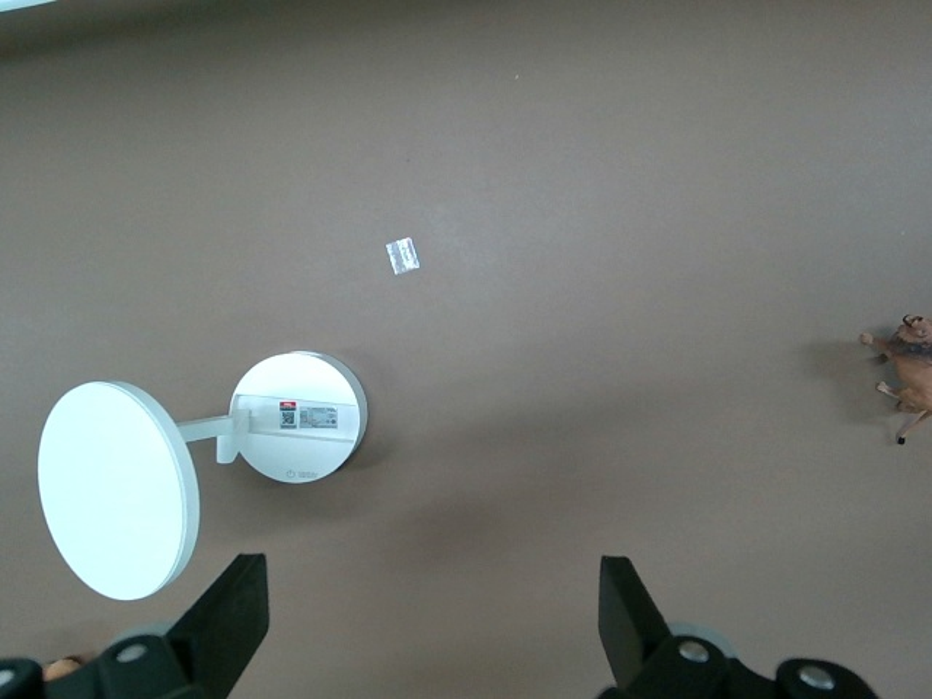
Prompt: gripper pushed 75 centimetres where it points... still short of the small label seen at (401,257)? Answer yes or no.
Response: No

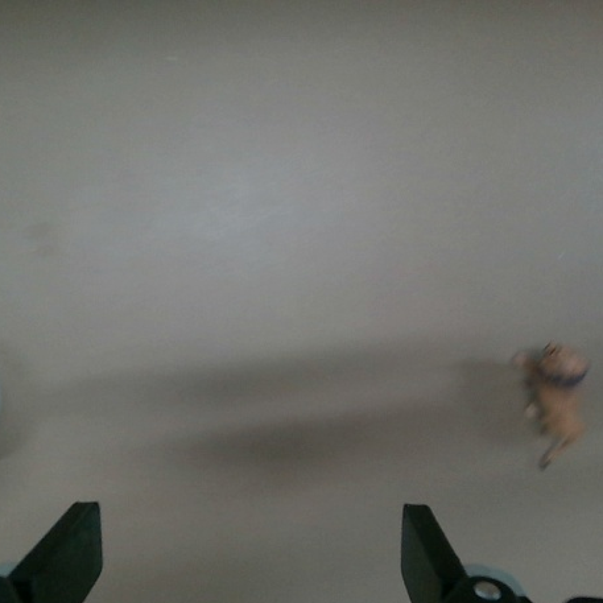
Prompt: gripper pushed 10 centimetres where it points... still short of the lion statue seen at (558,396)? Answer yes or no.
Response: Yes

